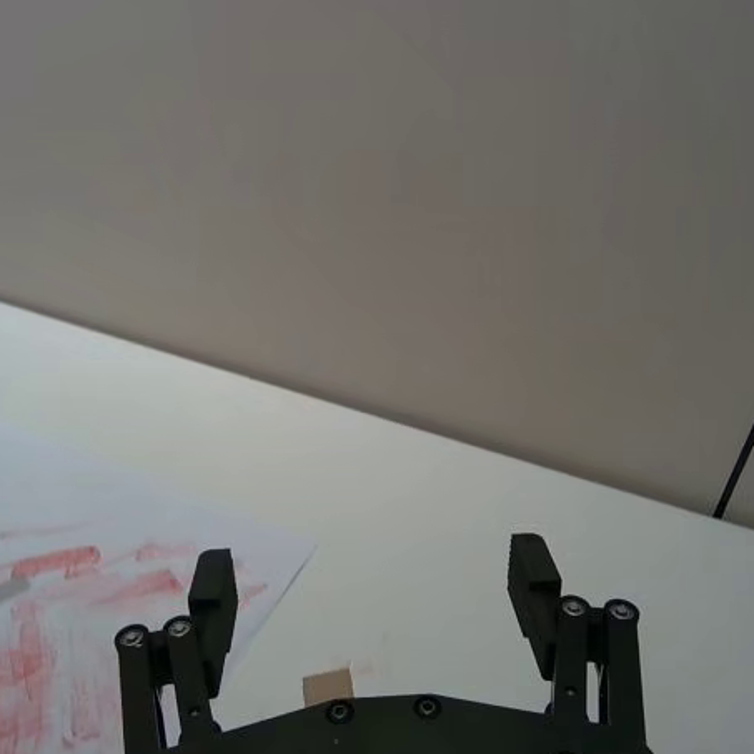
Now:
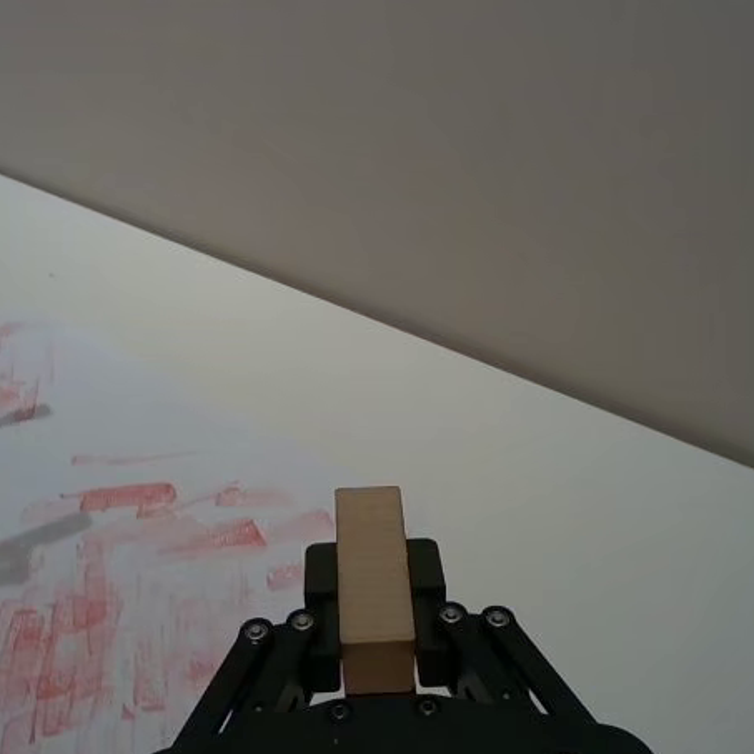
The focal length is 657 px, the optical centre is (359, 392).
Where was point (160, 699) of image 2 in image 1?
[96, 728]
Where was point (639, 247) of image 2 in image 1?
[479, 309]
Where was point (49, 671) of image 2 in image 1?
out of view
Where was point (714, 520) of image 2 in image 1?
[560, 527]
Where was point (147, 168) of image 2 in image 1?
[54, 267]
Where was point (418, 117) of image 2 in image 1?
[290, 214]
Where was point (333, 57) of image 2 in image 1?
[214, 168]
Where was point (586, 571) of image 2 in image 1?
[456, 580]
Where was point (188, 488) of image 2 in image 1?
[111, 549]
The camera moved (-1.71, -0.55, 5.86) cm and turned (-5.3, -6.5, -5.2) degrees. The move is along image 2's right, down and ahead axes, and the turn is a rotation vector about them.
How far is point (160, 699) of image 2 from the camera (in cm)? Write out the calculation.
Same point in image 1: (96, 728)
Lens distortion: small
Without the rotation = (96, 728) rotated by (5.3, 6.5, 5.2) degrees = (163, 624)
Parallax in y = 624 − 699 = -75 px
Pixels from centre = 624 − 392 = 232 px
Depth = (focal length × move down − pixels from centre × move ahead) / parallax = (657 × (-0.55) − 232 × 5.86) / (-75) = (-361.35 − 1359.52) / (-75) = -1720.87 / (-75) = 22.9 cm
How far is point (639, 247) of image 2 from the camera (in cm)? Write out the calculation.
Same point in image 1: (479, 309)
Lens distortion: small
Without the rotation = (479, 309) rotated by (5.3, 6.5, 5.2) degrees = (571, 258)
Parallax in x = 571 − 639 = -68 px
Pixels from centre = 571 − 359 = 212 px
Depth = (focal length × move right − pixels from centre × move ahead) / parallax = (657 × (-1.71) − 212 × 5.86) / (-68) = (-1123.47 − 1242.32) / (-68) = -2365.79 / (-68) = 34.8 cm
